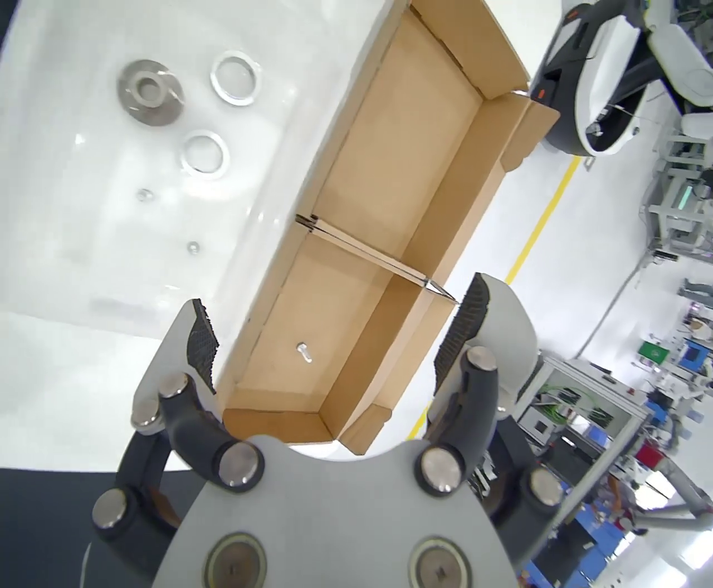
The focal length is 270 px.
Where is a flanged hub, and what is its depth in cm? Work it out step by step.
Position in the image: (149, 93)
Edges: (129, 115), (171, 73)
Apparent size = √((171 - 129)² + (115 - 73)²) = 59 px
Actual size ≈ 5.5 cm
Depth = focal length × actual size / apparent size = 270 × 5.5 / 59 = 25.2 cm
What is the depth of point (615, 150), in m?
1.271
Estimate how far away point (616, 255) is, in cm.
255.7
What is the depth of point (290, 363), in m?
0.437
